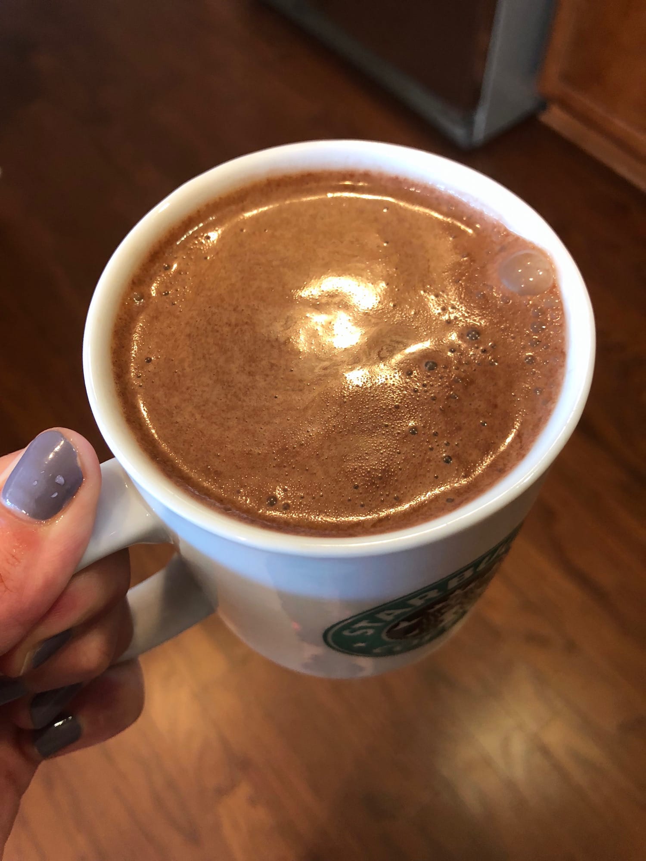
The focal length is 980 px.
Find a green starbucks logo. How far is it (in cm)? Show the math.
Location: (417, 611)
Opposite edges: (336, 651), (519, 527)
Apparent span = sqrt((519 - 336)^2 + (651 - 527)^2) = 221 px
Actual span: about 4.0 cm
Depth = focal length * actual span / apparent span = 980 * 4.0 / 221 = 17.7 cm
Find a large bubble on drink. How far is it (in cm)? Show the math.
Location: (526, 273)
Opposite edges: (498, 270), (553, 274)
Apparent span = sqrt((553 - 498)^2 + (274 - 270)^2) = 55 px
Actual span: about 1.1 cm
Depth = focal length * actual span / apparent span = 980 * 1.1 / 55 = 19.6 cm
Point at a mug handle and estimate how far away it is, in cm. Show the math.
Location: (156, 591)
Opposite edges: (100, 464), (173, 636)
Apparent span = sqrt((173 - 100)^2 + (636 - 464)^2) = 187 px
Actual span: about 3.8 cm
Depth = focal length * actual span / apparent span = 980 * 3.8 / 187 = 19.9 cm
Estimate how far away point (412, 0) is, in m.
0.307
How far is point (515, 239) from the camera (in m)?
0.192
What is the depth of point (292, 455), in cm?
17.3
